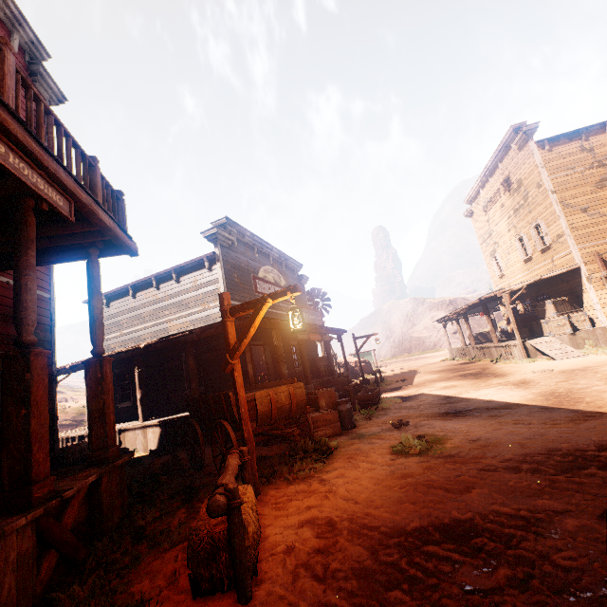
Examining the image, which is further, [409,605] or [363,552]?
[363,552]

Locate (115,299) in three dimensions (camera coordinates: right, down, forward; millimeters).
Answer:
(-9198, -209, 14828)

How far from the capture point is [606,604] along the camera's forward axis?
6.41 feet

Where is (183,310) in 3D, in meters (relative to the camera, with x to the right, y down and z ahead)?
(-5.20, 0.31, 13.16)

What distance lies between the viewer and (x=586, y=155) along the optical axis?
52.2 ft

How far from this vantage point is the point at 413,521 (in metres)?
3.31

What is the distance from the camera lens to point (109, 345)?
14.6 meters

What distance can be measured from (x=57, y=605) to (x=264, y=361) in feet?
64.8

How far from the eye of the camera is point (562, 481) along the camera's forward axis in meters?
3.51

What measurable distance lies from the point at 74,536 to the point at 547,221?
22.1m

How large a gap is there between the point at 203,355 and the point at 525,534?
1151cm

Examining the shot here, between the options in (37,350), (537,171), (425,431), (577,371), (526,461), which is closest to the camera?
(37,350)

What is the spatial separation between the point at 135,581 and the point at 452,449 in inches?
188

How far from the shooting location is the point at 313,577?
2.76 metres

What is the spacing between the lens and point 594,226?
15.3m

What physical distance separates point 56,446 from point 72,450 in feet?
2.21

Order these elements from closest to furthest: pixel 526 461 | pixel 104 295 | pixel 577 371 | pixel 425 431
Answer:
pixel 526 461 < pixel 425 431 < pixel 577 371 < pixel 104 295

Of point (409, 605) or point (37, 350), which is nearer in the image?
point (409, 605)

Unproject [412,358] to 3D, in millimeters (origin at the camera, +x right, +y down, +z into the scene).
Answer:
(16963, 8518, 47406)

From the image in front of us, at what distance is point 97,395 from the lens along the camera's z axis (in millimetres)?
4926

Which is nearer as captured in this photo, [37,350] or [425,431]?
[37,350]

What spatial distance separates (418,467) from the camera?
475 cm

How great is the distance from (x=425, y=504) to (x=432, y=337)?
5840 centimetres
